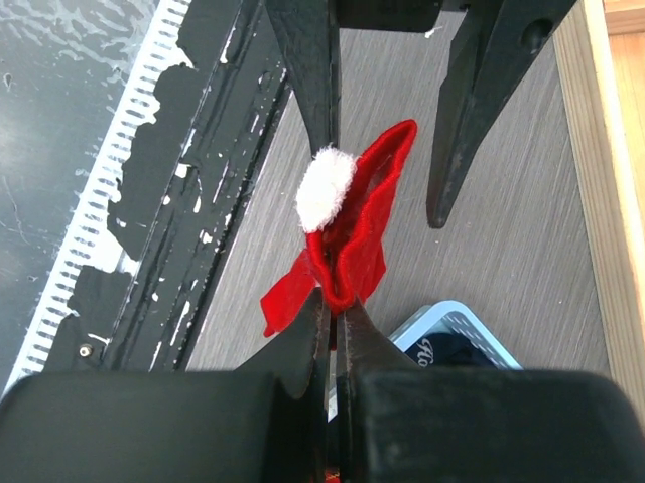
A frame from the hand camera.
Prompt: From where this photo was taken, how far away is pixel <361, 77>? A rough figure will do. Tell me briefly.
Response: Estimated at 404 mm.

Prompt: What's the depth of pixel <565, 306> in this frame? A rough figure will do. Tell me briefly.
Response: I'd say 399 mm.

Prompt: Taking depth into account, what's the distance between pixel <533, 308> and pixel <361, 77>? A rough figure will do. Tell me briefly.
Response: Roughly 269 mm in a straight line.

